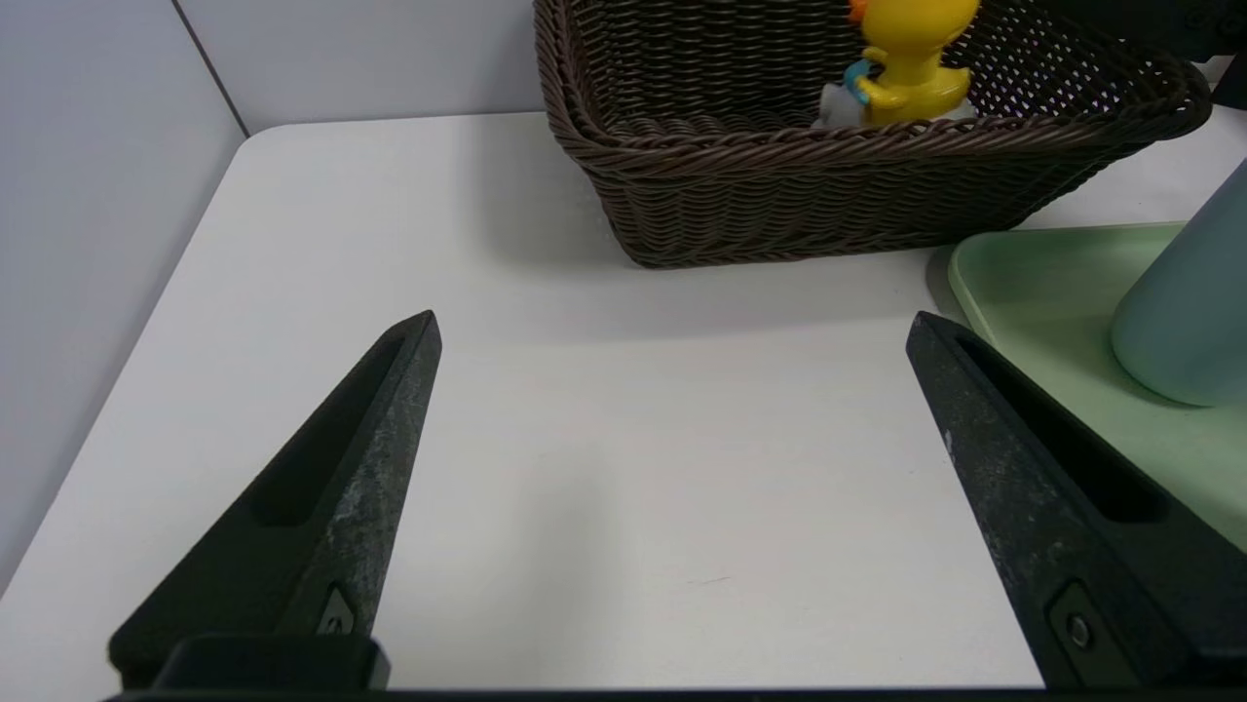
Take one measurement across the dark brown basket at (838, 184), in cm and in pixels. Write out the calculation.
Physical size ≈ 26.2 cm
Edges: (553, 134), (1186, 134)
Apparent size = 1186 − 553 = 633 px
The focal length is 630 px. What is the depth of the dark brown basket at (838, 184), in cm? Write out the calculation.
Distance from the camera = focal length × physical size ÷ apparent size = 630 × 26.2 ÷ 633 = 26.1 cm
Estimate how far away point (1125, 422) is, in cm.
27.7
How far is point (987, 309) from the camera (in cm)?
31.6
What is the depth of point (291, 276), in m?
0.344
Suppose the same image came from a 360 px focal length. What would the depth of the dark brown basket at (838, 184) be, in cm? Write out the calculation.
Distance from the camera = focal length × physical size ÷ apparent size = 360 × 26.2 ÷ 633 = 14.9 cm
